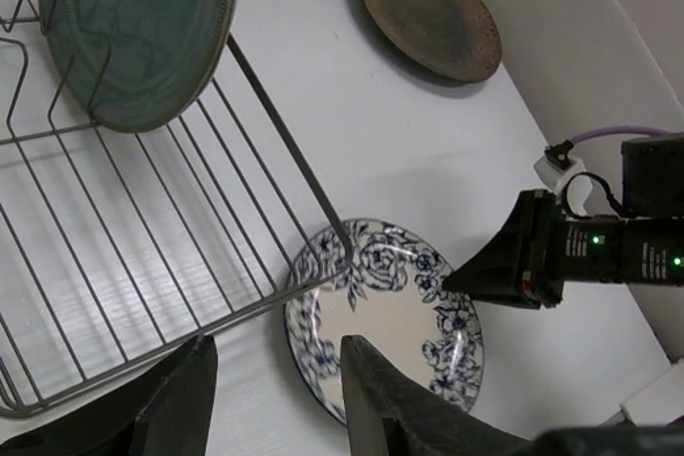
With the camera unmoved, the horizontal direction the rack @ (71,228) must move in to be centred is right.
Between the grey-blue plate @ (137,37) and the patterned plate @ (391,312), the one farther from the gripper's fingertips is the patterned plate.
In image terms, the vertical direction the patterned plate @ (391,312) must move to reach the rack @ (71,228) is up.
